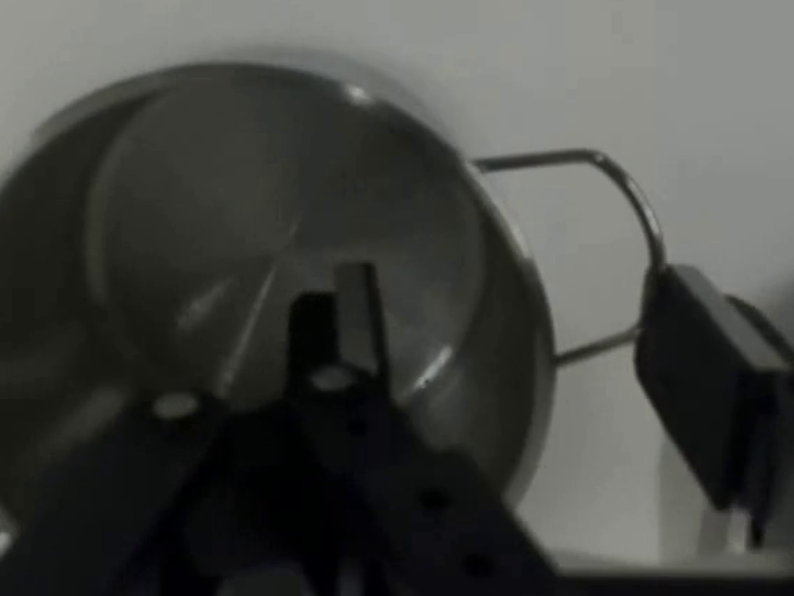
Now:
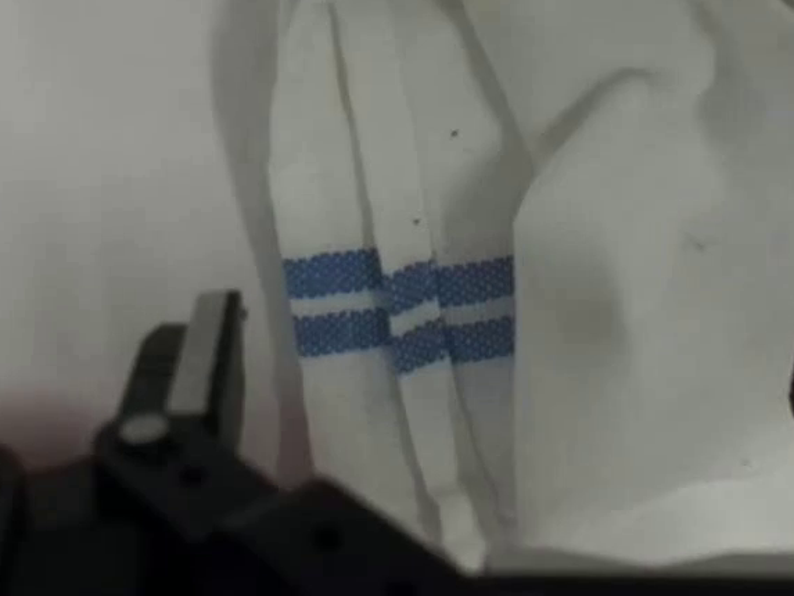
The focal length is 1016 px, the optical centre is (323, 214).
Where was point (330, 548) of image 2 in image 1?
on the gripper
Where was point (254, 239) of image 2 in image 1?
hidden
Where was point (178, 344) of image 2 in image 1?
on the gripper
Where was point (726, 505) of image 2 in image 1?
out of view
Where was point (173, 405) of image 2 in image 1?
on the gripper
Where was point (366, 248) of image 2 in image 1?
out of view
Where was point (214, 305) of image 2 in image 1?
on the gripper
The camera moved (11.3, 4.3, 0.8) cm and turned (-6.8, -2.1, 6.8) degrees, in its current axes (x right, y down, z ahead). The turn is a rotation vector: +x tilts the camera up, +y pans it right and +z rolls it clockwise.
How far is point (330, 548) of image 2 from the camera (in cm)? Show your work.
Match in image 1: it moves with the camera, so can't triangulate
Depth ≈ 8.9 cm
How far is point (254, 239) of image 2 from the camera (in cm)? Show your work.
Match in image 1: hidden, so can't triangulate
Depth ≈ 23.4 cm
